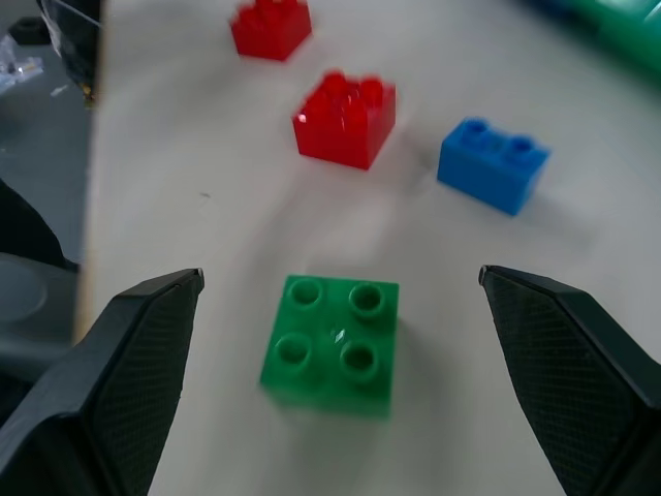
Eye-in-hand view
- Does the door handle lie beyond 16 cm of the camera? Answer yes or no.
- I can't see the door handle here.
